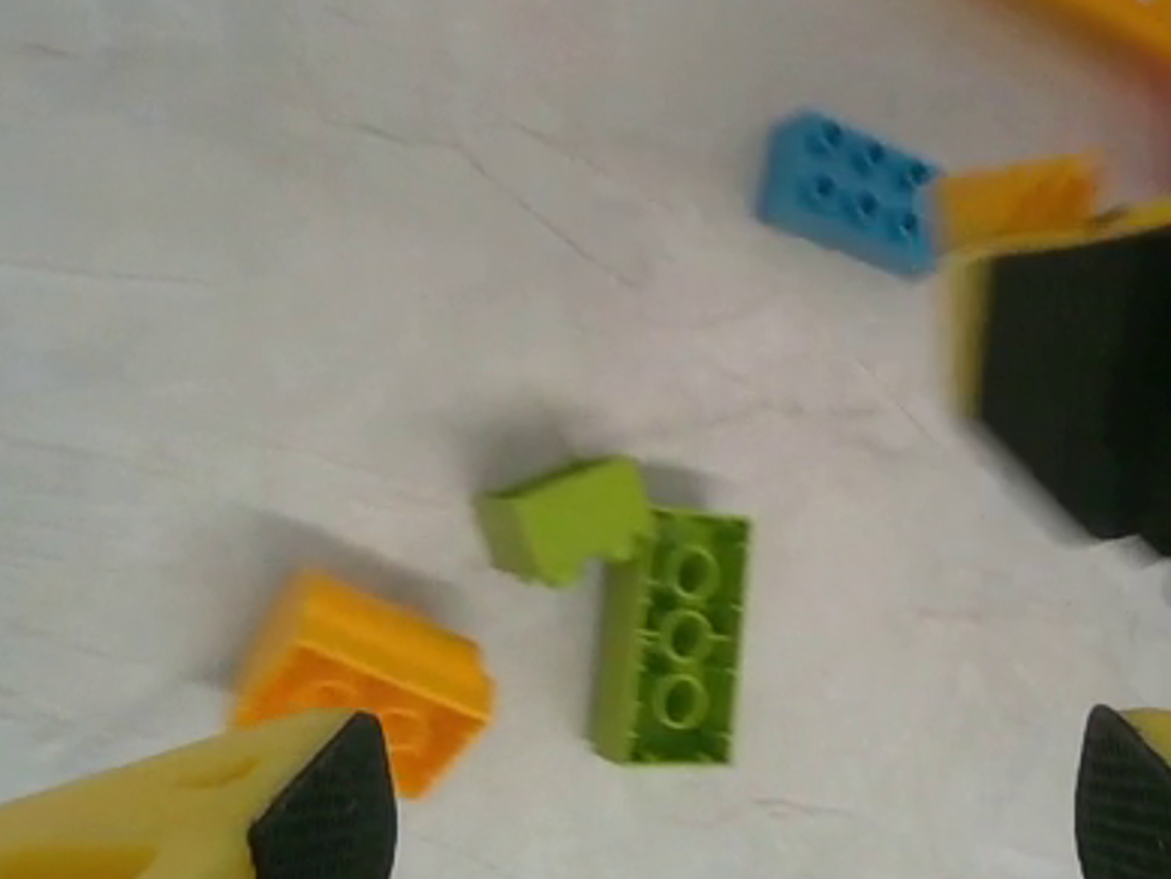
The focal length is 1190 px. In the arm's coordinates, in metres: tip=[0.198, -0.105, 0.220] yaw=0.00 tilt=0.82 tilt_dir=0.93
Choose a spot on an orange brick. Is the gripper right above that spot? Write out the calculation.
Orange brick: at (362, 669)
Where the gripper would land: (231, 615)
Gap right in the image ≈ 0.020 m
Gap up in the image ≈ -0.010 m
Image right, in the arm's axes = (cos(yaw), sin(yaw)) = (cos(0.00), sin(0.00)) = (1.000, 0.000)
Image up, in the arm's axes = (-sin(yaw), cos(yaw)) = (0.000, 1.000)
Move = gap right × image right + gap up × image up = 0.020 × (1.000, 0.000) + (-0.010) × (0.000, 1.000) = (0.020, -0.010) m
Target = tip + move = (0.198, -0.105) + (0.020, -0.010) = (0.218, -0.115) m
Distance to move = √(0.020² + (-0.010)²) = 0.022 m
Lined up (within 0.02 m)? 0.022 ≥ 0.02, so no
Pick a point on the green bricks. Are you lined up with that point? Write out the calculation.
Green bricks: at (675, 633)
Where the gripper would land: (231, 615)
Gap right in the image ≈ 0.106 m
Gap up in the image ≈ -0.008 m
Image right, in the arm's axes = (cos(yaw), sin(yaw)) = (cos(0.00), sin(0.00)) = (1.000, 0.000)
Image up, in the arm's axes = (-sin(yaw), cos(yaw)) = (0.000, 1.000)
Move = gap right × image right + gap up × image up = 0.106 × (1.000, 0.000) + (-0.008) × (0.000, 1.000) = (0.106, -0.008) m
Target = tip + move = (0.198, -0.105) + (0.106, -0.008) = (0.304, -0.113) m
Distance to move = √(0.106² + (-0.008)²) = 0.106 m
Lined up (within 0.02 m)? 0.106 ≥ 0.02, so no
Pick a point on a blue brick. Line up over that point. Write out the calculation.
Blue brick: at (847, 188)
Where the gripper would land: (231, 615)
Gap right in the image ≈ 0.158 m
Gap up in the image ≈ 0.116 m
Image right, in the arm's axes = (cos(yaw), sin(yaw)) = (cos(0.00), sin(0.00)) = (1.000, 0.000)
Image up, in the arm's axes = (-sin(yaw), cos(yaw)) = (0.000, 1.000)
Move = gap right × image right + gap up × image up = 0.158 × (1.000, 0.000) + 0.116 × (0.000, 1.000) = (0.158, 0.116) m
Target = tip + move = (0.198, -0.105) + (0.158, 0.116) = (0.356, 0.011) m
Distance to move = √(0.158² + 0.116²) = 0.196 m
Lined up already (within 0.02 m)? 0.196 ≥ 0.02, so no
